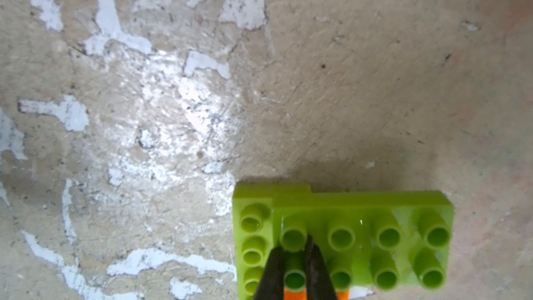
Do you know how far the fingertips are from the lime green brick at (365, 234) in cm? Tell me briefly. From the fingertips, the distance to the lime green brick at (365, 234) comes to 2.7 cm.
